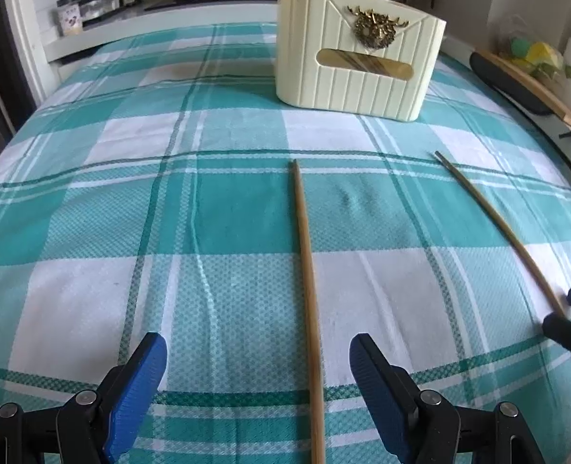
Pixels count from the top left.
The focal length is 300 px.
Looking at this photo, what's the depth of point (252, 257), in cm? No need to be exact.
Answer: 16
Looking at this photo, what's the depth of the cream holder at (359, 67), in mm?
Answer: 245
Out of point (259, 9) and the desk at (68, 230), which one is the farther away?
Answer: point (259, 9)
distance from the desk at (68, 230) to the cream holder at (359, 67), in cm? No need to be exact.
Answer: 28
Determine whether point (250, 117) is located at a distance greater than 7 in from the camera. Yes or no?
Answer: yes
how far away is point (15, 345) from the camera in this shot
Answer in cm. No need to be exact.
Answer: 11
